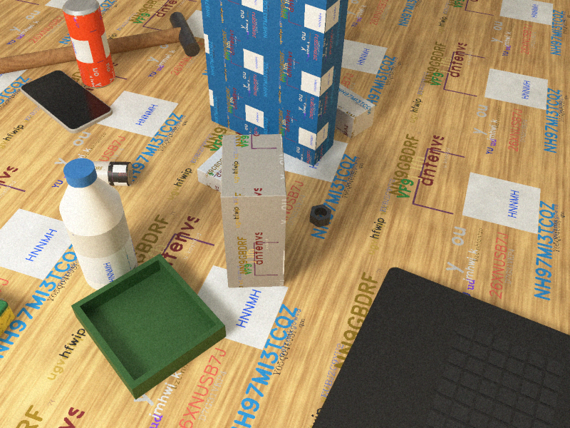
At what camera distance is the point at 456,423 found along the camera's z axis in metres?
0.579

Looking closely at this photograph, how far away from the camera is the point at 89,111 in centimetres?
90.3

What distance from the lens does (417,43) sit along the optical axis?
3.509ft

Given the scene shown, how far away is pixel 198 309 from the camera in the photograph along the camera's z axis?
0.663m

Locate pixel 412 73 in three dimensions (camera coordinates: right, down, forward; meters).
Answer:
(0.217, -0.239, 1.005)

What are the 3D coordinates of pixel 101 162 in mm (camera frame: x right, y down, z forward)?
(-246, -69, 793)

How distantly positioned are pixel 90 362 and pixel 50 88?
500 millimetres

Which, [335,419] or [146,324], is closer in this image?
[335,419]

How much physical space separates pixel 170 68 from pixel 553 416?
2.496 ft

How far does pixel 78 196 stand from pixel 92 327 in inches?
5.64

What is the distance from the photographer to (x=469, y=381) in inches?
23.99

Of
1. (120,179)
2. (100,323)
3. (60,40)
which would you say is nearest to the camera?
(100,323)

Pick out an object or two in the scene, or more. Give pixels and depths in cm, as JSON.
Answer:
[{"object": "hammer", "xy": [115, 47], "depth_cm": 100.8}, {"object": "can", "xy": [89, 42], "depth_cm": 89.3}]

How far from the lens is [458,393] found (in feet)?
1.970

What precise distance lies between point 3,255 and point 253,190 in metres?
0.348

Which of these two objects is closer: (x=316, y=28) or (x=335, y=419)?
(x=335, y=419)

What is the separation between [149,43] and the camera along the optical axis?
1.026 meters

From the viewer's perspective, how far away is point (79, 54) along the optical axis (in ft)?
2.987
